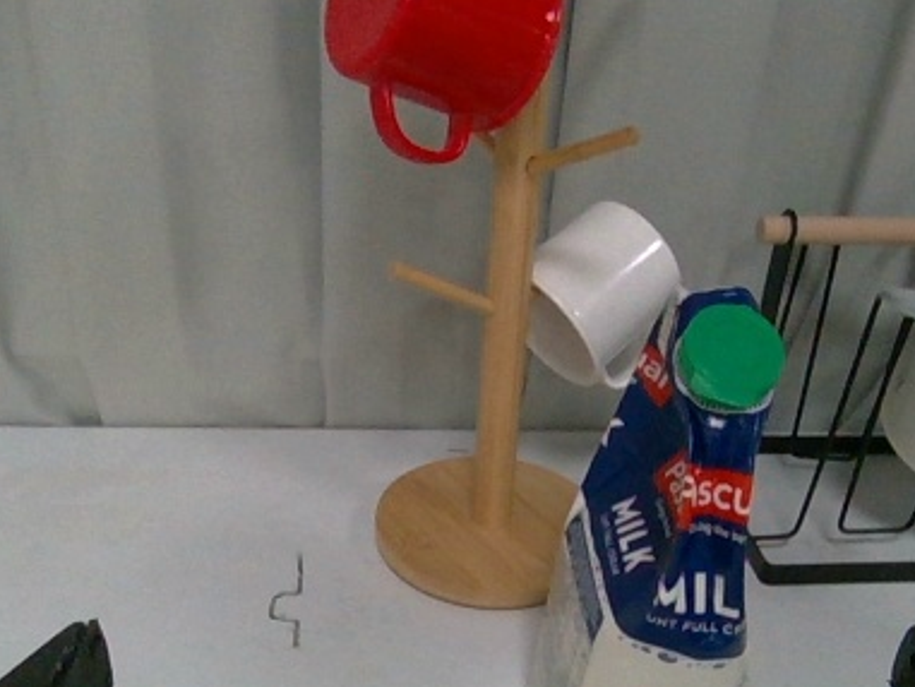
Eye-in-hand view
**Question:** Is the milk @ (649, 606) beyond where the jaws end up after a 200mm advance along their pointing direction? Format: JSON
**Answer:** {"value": false}

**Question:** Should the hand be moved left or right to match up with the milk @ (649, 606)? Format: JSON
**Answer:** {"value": "right"}

